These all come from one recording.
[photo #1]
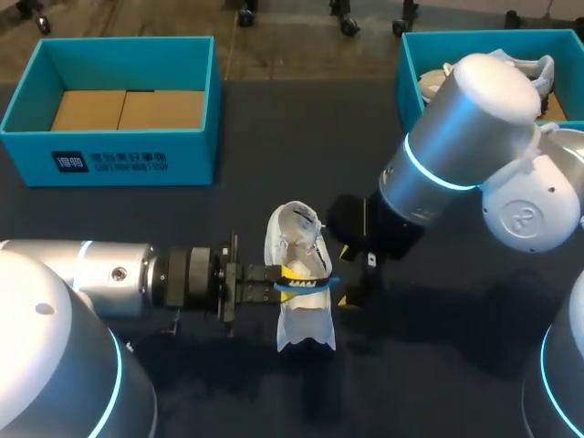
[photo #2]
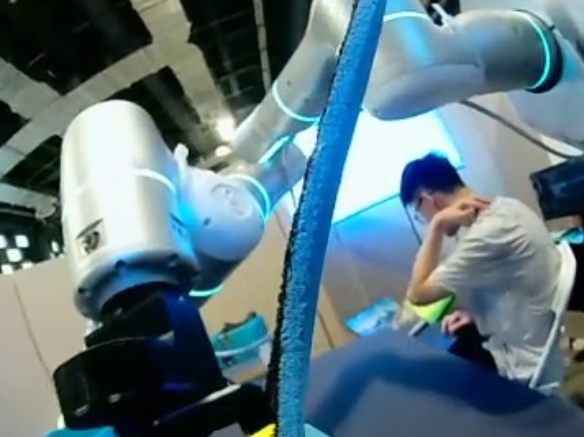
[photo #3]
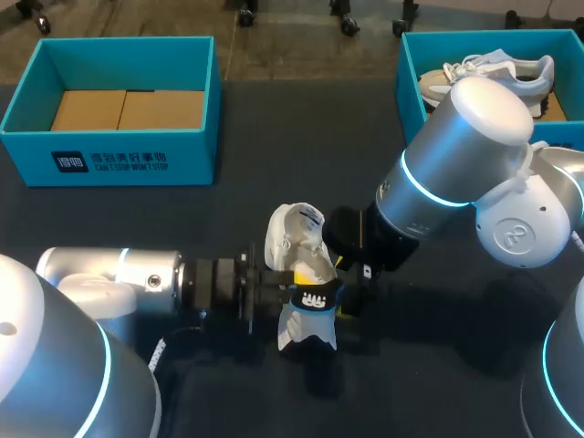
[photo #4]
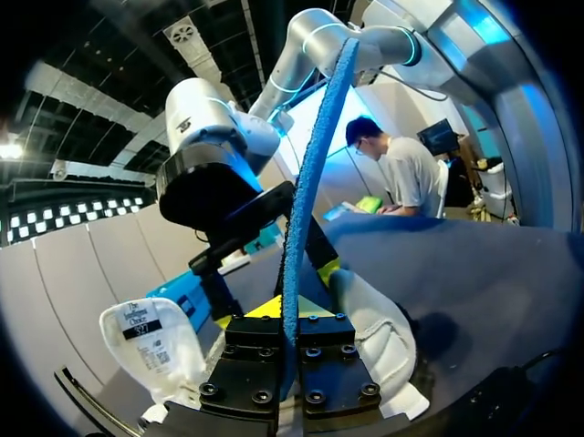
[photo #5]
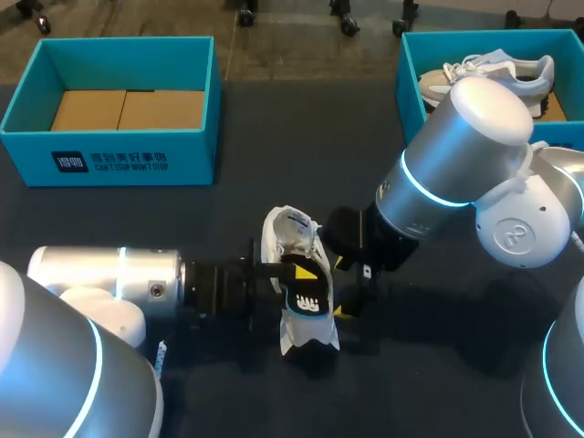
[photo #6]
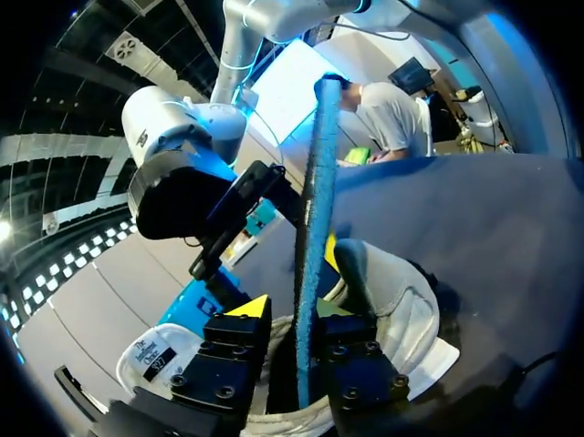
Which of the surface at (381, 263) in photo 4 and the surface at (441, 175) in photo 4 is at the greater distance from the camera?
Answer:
Between the surface at (381, 263) in photo 4 and the surface at (441, 175) in photo 4, the object deeper in the scene is the surface at (441, 175) in photo 4.
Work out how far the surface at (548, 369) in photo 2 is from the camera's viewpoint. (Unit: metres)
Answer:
From where the picture was taken, the surface at (548, 369) in photo 2 is about 0.76 m away.
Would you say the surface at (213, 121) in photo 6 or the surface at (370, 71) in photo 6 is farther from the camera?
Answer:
Comparing how far the surface at (213, 121) in photo 6 and the surface at (370, 71) in photo 6 are from the camera, the farther is the surface at (370, 71) in photo 6.
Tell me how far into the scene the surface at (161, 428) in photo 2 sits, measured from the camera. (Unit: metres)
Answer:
From where the picture was taken, the surface at (161, 428) in photo 2 is about 0.17 m away.
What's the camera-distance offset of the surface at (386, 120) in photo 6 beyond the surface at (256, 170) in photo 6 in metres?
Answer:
Subtracting the depth of the surface at (256, 170) in photo 6 from that of the surface at (386, 120) in photo 6 gives 0.56 m.
